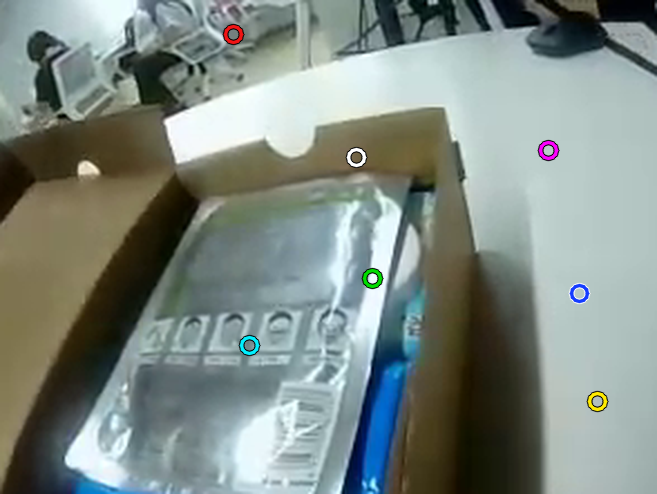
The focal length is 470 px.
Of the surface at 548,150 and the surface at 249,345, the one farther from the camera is the surface at 548,150.
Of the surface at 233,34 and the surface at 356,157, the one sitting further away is the surface at 233,34.
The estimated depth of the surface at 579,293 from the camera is 0.211 m.
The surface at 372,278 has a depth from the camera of 0.179 m.
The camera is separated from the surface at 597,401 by 0.168 m.
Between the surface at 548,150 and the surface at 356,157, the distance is 0.161 m.
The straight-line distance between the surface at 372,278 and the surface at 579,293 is 0.113 m.
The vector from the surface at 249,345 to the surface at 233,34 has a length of 3.959 m.
